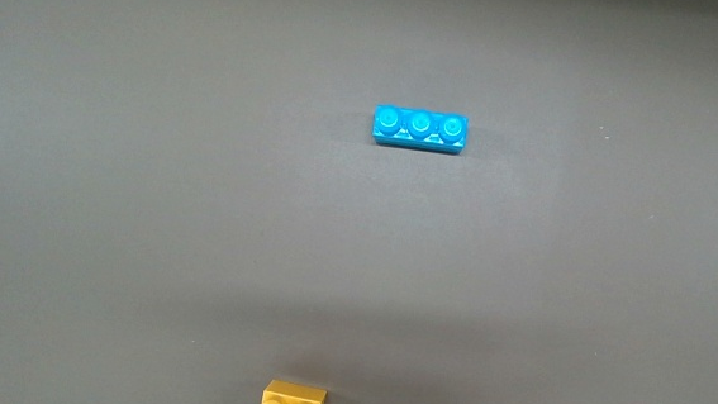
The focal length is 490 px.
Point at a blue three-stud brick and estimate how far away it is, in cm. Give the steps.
Pixel: (423, 129)
Edges: (374, 123), (466, 135)
Size in pixels = sqrt((466 - 374)^2 + (135 - 123)^2) = 93 px
Real size: about 9.3 cm
Depth = focal length * real size / size in pixels = 490 * 9.3 / 93 = 49.0 cm
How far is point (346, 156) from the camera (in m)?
0.54
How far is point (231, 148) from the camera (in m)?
0.54
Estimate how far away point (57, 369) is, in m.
0.55
